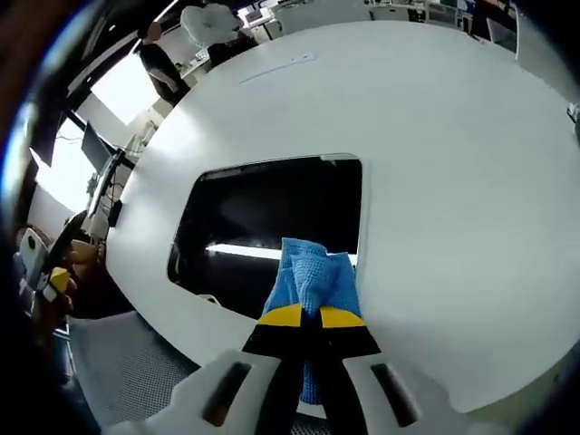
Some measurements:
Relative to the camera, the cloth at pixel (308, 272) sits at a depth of 10.6 cm.
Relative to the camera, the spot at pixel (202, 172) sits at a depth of 25.4 cm.
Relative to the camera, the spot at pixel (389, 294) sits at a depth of 11.8 cm.
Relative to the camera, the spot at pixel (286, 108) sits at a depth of 24.6 cm.
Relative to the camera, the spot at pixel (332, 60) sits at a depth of 28.7 cm.
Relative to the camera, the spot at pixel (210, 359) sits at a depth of 14.0 cm.
